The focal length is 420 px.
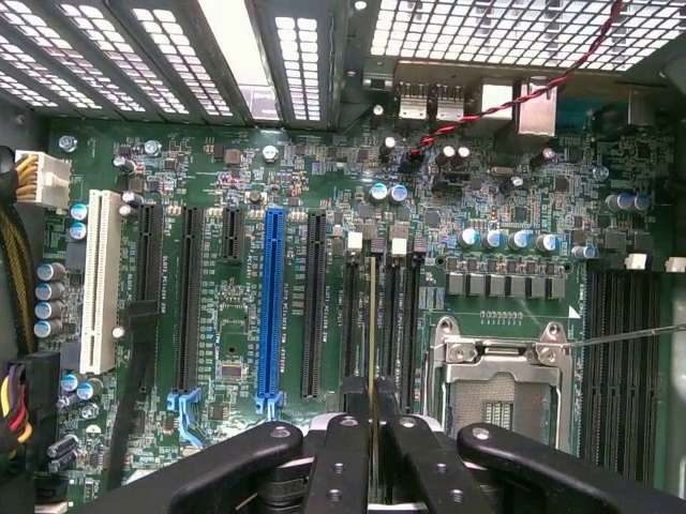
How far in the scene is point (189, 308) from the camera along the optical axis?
0.668ft

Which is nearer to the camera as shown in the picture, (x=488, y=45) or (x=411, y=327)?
(x=488, y=45)

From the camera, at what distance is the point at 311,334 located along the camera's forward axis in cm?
20.9

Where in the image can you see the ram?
(373, 320)

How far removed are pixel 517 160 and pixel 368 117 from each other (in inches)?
3.18

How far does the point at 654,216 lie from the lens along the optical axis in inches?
8.71

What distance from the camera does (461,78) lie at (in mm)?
192

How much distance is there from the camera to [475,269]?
0.708 ft

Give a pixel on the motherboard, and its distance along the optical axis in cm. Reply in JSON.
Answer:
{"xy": [269, 171], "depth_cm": 21.4}

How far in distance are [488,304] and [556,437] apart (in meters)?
0.076

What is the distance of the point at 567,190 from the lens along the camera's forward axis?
219mm

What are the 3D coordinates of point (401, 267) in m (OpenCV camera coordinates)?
(0.030, 0.002, 0.213)

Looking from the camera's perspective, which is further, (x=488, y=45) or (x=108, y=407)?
(x=108, y=407)

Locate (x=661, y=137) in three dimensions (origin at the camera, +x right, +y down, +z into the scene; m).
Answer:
(0.171, -0.067, 0.222)

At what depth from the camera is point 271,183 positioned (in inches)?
8.42

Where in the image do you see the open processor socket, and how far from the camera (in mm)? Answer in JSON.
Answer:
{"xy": [498, 374], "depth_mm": 213}

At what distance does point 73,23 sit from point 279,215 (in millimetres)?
106

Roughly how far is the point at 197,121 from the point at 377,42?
9.7 cm

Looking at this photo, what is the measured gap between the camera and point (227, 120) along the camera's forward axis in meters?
0.208
